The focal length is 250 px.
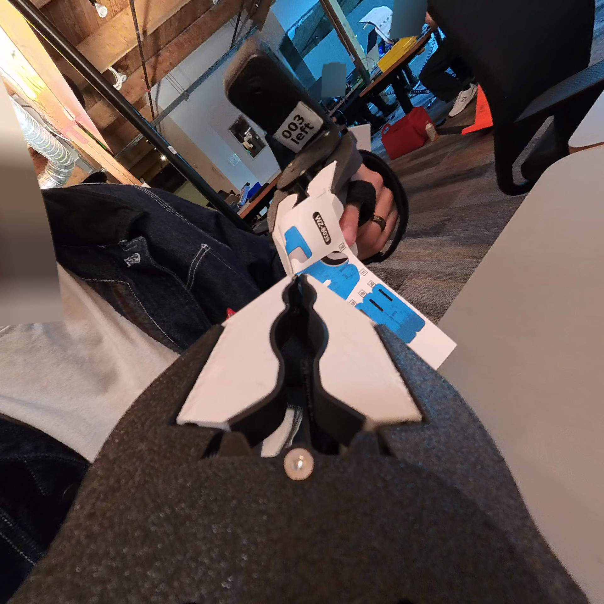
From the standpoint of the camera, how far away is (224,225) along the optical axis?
394 millimetres

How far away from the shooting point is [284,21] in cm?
440.7

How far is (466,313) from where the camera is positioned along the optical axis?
0.233m

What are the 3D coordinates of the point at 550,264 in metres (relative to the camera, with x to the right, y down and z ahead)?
(0.206, -0.031, 0.210)

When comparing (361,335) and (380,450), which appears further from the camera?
(361,335)

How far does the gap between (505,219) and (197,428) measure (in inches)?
59.82

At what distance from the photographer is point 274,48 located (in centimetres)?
475.6

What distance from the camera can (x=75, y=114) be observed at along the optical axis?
261.3 centimetres

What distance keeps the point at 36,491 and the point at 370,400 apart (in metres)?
0.333

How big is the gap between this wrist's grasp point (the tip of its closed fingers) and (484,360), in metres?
0.161

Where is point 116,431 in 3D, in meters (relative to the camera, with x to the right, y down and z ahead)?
(-0.045, 0.031, 0.061)

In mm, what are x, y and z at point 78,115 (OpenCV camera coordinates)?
(-2323, -1943, 2638)

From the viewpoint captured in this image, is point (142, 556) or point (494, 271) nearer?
point (142, 556)

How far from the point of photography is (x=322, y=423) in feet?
0.245

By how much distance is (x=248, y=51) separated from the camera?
17.5 centimetres

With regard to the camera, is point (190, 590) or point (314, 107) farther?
point (314, 107)

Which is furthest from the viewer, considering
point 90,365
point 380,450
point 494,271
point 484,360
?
point 90,365

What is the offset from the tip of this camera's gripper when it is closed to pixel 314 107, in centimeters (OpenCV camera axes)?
(1.1, -14.7, 5.9)

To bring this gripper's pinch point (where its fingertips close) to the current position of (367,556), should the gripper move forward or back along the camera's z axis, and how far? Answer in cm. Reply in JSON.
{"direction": "back", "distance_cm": 11.2}

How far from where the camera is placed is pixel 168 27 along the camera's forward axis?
13.365 ft

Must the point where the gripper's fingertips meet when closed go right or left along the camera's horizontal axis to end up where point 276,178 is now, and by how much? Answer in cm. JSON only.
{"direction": "left", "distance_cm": 17.4}

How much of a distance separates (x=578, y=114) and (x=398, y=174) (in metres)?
2.186

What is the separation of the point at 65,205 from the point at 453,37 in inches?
32.19

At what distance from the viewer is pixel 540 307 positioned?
0.195 metres

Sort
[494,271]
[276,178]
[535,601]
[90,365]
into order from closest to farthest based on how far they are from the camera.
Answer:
[535,601]
[494,271]
[90,365]
[276,178]

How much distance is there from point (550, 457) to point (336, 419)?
0.158 metres

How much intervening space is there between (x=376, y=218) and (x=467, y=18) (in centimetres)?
70.8
